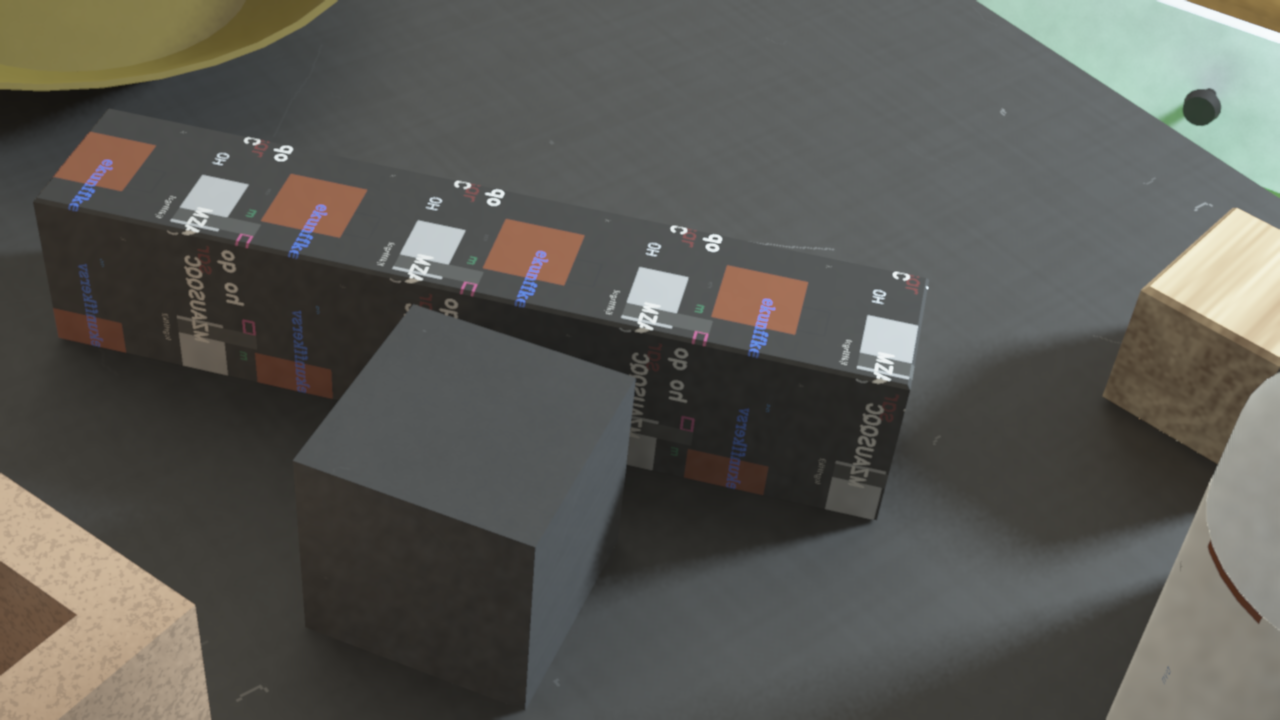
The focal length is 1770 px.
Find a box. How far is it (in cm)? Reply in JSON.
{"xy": [578, 282], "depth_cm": 40.0}
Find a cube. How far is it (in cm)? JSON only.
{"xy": [463, 503], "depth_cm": 33.8}
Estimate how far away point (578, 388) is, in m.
0.36
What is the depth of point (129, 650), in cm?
27.8
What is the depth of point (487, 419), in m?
0.35
